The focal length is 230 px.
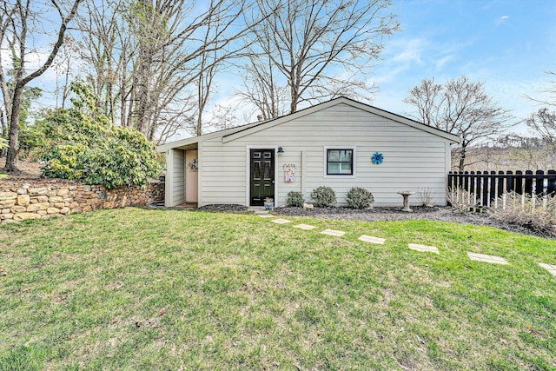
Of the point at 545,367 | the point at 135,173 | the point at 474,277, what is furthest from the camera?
the point at 135,173

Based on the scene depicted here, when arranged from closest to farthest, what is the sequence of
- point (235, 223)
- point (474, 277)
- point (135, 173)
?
point (474, 277) → point (235, 223) → point (135, 173)

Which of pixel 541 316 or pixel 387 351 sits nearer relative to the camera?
pixel 387 351

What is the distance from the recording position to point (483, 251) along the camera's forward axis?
3.56 metres

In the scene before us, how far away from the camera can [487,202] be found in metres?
6.16

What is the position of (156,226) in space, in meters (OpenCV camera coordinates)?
(-2.66, 0.90, 5.05)

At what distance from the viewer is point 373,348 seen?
1.74 meters

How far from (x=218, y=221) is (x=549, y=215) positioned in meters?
6.97

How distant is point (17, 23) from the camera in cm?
723

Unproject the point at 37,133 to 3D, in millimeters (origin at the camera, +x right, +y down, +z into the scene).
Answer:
(-7101, -1541, 6812)

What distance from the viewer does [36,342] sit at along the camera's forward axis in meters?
1.76

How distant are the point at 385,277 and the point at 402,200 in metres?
6.07

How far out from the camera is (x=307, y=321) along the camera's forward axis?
6.68ft

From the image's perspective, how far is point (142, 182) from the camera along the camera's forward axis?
7.54 meters

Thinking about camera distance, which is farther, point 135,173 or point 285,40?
point 285,40

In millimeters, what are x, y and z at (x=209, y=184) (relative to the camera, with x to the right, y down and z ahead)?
(-2434, -31, 8227)

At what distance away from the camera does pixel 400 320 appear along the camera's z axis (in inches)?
80.9

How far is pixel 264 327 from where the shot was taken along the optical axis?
1.96 m

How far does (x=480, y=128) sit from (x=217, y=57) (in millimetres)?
17380

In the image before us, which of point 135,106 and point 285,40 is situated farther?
point 285,40

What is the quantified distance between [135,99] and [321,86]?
1085 cm

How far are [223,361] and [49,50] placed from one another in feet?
36.0

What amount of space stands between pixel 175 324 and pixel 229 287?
68 cm
